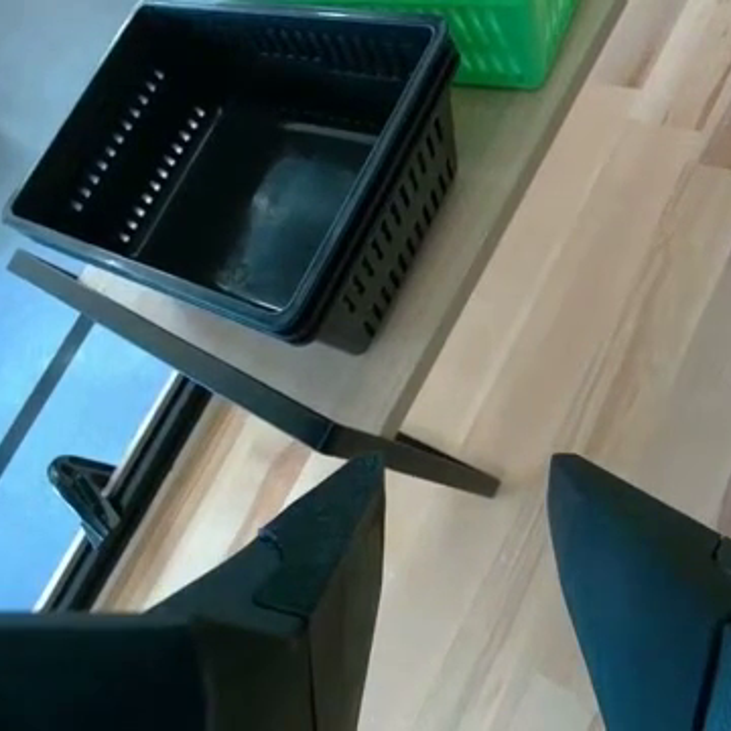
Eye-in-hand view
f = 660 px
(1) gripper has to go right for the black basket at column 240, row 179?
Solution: No
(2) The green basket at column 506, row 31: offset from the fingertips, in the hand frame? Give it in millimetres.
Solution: It needs 21 mm right, 90 mm up and 164 mm forward.
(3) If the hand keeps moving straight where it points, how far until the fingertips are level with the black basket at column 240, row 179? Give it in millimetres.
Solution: Approximately 210 mm.
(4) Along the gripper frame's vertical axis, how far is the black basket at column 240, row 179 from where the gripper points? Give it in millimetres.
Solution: Go 36 mm up.
